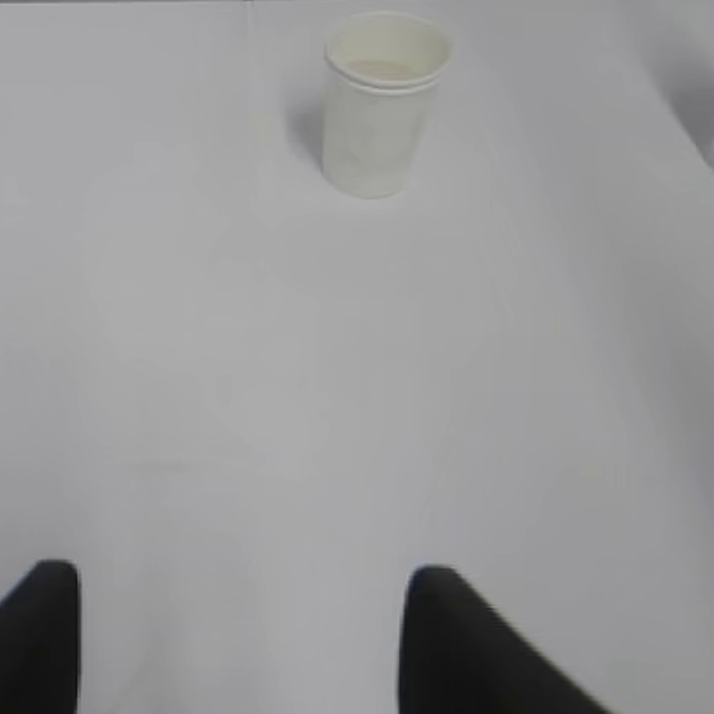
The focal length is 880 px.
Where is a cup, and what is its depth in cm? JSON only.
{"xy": [387, 58], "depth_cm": 52.7}
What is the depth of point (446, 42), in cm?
49.1
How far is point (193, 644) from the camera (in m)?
0.359
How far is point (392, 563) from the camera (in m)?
0.385
